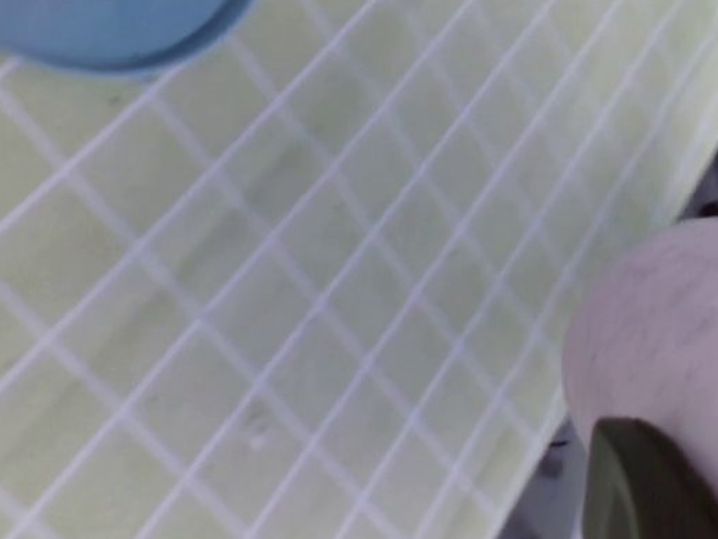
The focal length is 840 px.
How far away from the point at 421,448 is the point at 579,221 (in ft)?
0.667

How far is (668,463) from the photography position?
0.324ft

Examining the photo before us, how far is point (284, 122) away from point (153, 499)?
0.175 meters

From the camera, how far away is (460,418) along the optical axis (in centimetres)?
46.0

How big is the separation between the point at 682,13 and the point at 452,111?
0.956ft

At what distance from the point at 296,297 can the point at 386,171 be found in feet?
0.298

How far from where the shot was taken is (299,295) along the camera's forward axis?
0.387 m

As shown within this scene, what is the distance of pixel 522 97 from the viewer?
519mm

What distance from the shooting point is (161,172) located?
1.119ft

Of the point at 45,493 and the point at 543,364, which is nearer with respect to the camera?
the point at 45,493

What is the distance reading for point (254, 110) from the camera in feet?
1.237

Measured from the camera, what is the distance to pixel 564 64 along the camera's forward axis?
0.551 metres

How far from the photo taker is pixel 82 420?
12.16 inches

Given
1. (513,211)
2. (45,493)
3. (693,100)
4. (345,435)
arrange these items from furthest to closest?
(693,100), (513,211), (345,435), (45,493)

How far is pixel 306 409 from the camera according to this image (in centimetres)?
38.4

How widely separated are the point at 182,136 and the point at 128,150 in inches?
1.05

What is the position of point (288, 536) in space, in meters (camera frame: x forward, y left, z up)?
(0.372, 0.031, -0.118)

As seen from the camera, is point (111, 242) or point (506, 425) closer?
point (111, 242)

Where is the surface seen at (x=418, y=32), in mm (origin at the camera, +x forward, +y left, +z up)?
(458, -32, 128)

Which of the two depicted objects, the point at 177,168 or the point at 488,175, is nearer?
the point at 177,168

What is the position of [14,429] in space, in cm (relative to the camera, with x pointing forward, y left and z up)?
(29.1, 12.0, -5.6)

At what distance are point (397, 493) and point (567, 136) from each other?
261 mm

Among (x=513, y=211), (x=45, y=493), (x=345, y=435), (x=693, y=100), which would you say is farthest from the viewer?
(x=693, y=100)
